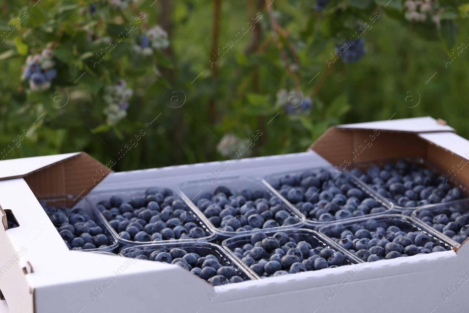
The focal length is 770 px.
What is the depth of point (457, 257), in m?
0.691
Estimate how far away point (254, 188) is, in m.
0.895
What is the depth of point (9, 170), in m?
0.776
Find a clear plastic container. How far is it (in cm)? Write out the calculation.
Location: (194, 248)
Endpoints: (122, 250), (257, 277)
Apparent span = sqrt((257 - 122)^2 + (277 - 250)^2) = 138 px
Actual span: about 13.0 cm
Depth = focal length * actual span / apparent span = 770 * 13.0 / 138 = 72.5 cm
